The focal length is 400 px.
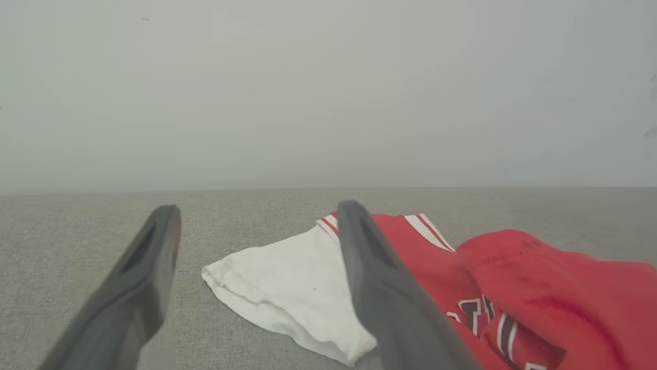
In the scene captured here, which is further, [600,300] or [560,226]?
[560,226]

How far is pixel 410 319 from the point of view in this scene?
7.1 cm

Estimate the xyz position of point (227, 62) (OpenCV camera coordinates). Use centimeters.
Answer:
(-13.7, -16.8, 52.5)

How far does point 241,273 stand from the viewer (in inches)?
11.68

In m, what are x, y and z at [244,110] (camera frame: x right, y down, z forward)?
(-0.121, -0.107, 0.561)

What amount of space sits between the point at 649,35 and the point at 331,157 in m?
0.54

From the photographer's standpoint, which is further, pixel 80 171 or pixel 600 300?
pixel 80 171

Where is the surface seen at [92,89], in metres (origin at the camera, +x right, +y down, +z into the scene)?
(-0.319, -0.130, 0.500)

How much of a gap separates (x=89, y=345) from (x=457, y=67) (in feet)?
2.06

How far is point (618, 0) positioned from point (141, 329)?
783mm

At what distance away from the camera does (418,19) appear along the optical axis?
56.3 cm

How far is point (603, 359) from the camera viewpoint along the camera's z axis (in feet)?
0.62

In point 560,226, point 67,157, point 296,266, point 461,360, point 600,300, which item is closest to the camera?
point 461,360

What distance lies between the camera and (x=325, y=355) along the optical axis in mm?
246

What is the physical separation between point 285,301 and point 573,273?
17.1 cm

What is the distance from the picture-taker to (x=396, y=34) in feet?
1.85

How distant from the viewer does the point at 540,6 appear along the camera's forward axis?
1.963 feet

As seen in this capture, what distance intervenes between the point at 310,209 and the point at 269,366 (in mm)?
196

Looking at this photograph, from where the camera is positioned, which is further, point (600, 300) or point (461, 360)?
point (600, 300)

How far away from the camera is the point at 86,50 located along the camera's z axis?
0.48 metres

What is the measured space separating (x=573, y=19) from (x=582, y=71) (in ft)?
0.29

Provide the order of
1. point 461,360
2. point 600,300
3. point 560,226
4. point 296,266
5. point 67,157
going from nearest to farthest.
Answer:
point 461,360
point 600,300
point 296,266
point 560,226
point 67,157

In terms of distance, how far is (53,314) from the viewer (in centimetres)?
24.3
